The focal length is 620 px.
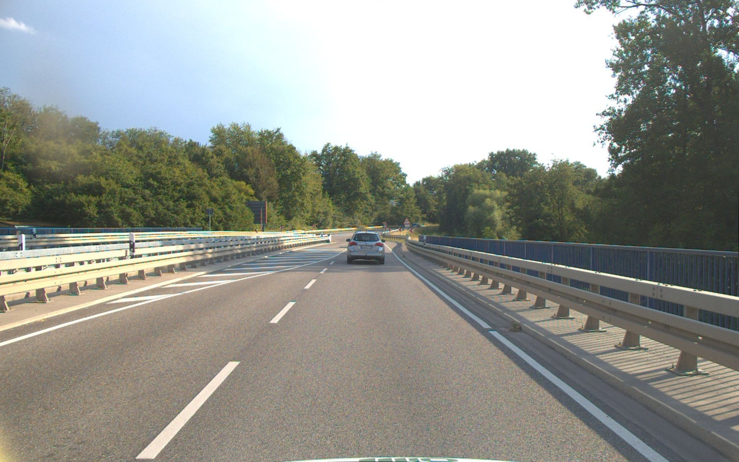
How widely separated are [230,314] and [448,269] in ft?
45.7

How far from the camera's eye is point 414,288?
1692 cm

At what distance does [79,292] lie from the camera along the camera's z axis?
13.0 metres

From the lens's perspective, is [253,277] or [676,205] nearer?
[253,277]

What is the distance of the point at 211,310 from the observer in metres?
11.6

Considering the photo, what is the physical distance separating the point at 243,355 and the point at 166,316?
3.91 meters

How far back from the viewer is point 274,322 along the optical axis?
1024cm

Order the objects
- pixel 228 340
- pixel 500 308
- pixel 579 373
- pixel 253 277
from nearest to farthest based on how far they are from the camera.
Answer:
pixel 579 373, pixel 228 340, pixel 500 308, pixel 253 277

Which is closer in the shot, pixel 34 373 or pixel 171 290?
pixel 34 373

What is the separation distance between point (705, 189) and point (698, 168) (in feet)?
17.9

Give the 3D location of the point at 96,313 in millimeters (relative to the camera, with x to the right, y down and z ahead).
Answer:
(-5033, 1476, 11207)

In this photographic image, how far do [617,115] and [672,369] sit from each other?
46152 mm

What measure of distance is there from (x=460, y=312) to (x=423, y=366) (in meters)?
4.96

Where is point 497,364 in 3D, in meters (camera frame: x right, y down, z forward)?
(1.41, 1.52, 7.23)

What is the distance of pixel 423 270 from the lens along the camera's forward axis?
83.1ft

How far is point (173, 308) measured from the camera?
1197cm

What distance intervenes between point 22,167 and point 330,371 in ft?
262

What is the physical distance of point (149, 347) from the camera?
7.96 metres

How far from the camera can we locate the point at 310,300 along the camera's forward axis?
1345 centimetres

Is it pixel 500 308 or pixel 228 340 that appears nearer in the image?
pixel 228 340

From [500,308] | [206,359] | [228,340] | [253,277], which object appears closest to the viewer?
[206,359]

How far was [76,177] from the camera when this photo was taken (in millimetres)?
77958

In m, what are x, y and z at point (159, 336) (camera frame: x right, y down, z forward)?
(-3.05, 1.47, 8.78)
